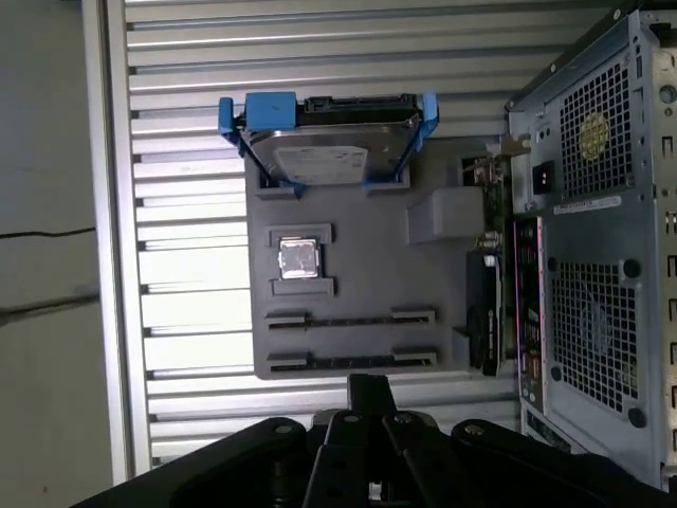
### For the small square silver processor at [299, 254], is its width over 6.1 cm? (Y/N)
N.

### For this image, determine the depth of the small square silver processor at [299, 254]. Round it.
14 in.

